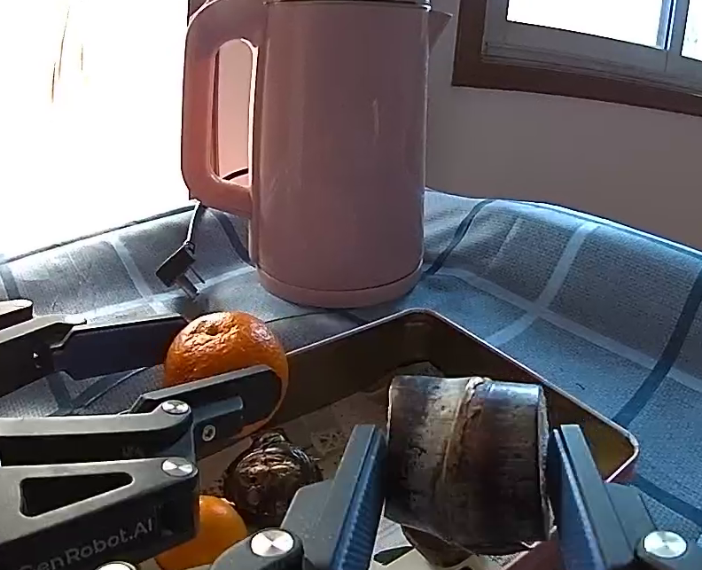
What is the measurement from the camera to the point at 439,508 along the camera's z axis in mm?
104

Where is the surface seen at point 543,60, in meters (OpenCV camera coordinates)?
(0.421, -0.520, 1.114)

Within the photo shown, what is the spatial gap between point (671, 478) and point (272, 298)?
0.299 meters

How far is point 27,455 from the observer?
107mm

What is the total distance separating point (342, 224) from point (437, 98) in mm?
797

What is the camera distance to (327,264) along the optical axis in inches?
15.37

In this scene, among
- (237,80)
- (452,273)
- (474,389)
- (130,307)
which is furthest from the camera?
(237,80)

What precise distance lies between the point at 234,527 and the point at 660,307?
30.9 centimetres

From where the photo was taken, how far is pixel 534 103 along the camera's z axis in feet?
3.629

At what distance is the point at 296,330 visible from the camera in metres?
0.346

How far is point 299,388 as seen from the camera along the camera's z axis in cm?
27.3

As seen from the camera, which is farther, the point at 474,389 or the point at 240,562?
the point at 474,389

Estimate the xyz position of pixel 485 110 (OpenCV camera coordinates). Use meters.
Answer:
(0.277, -0.377, 1.101)

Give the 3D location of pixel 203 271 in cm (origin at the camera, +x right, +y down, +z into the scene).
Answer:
(-12.4, -1.1, 44.3)

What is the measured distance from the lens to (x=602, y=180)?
1.214 m

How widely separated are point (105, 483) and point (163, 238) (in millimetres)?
377

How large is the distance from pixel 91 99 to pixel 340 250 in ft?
3.217

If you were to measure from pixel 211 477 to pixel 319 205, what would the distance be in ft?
0.663

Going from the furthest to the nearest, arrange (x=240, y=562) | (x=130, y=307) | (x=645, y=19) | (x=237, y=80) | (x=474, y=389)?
1. (x=645, y=19)
2. (x=237, y=80)
3. (x=130, y=307)
4. (x=474, y=389)
5. (x=240, y=562)

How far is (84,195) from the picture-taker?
1166 mm

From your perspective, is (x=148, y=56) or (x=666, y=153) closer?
(x=148, y=56)

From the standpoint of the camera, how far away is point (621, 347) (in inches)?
13.19

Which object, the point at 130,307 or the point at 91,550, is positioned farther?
the point at 130,307
